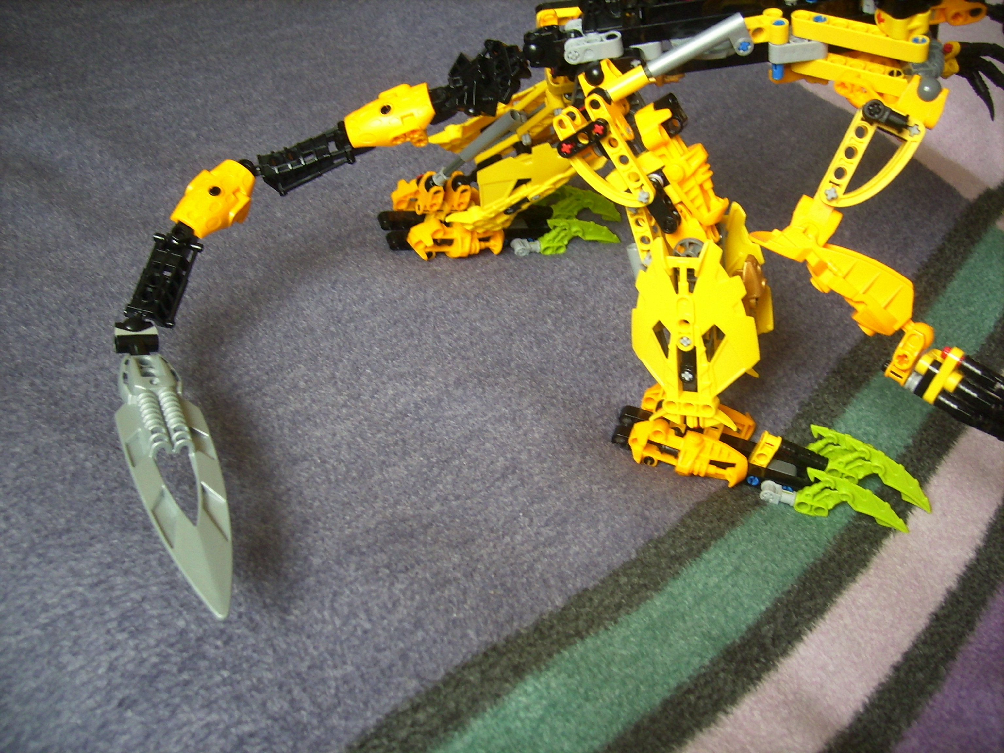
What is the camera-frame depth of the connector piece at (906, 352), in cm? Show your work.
Opposite edges: (925, 323), (893, 379)
Actual size across the view ≈ 2.3 cm
Apparent size = √((925 - 893)² + (379 - 323)²) = 64 px
Focal length ≈ 930 px
Depth = focal length × actual size / apparent size = 930 × 2.3 / 64 = 33.4 cm
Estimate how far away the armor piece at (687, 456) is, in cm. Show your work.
Opposite edges: (629, 434), (747, 467)
Actual size across the view ≈ 5.7 cm
Apparent size = √((747 - 629)² + (467 - 434)²) = 123 px
Depth = focal length × actual size / apparent size = 930 × 5.7 / 123 = 43.1 cm
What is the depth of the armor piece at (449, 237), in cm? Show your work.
Opposite edges: (406, 239), (502, 231)
Actual size across the view ≈ 5.8 cm
Apparent size = √((502 - 406)² + (239 - 231)²) = 96 px
Depth = focal length × actual size / apparent size = 930 × 5.8 / 96 = 56.2 cm
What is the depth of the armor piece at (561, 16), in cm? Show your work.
Opposite edges: (535, 16), (581, 12)
Actual size across the view ≈ 2.1 cm
Apparent size = √((581 - 535)² + (16 - 12)²) = 46 px
Depth = focal length × actual size / apparent size = 930 × 2.1 / 46 = 42.5 cm
